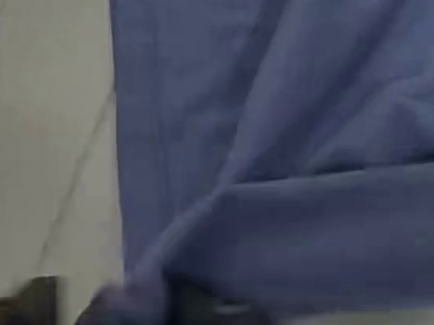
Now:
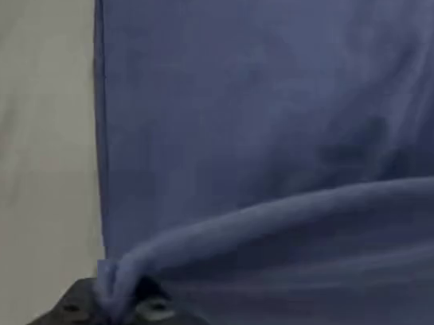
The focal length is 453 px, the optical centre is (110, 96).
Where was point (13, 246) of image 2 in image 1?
[34, 42]
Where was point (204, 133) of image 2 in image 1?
out of view
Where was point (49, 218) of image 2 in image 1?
[66, 16]
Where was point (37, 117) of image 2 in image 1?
out of view
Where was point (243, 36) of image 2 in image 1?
out of view
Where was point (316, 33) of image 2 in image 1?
out of view
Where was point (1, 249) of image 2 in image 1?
[23, 46]
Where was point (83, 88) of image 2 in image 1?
out of view
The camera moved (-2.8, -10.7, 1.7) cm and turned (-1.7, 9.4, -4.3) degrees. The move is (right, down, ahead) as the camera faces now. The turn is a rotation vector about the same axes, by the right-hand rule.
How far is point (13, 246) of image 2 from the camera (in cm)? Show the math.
In image 1: (34, 42)
Lens distortion: too large to triangulate
Estimated depth ≈ 19.8 cm
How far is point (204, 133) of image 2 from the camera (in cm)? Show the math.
In image 1: out of view, so can't triangulate
Estimated depth ≈ 21.9 cm
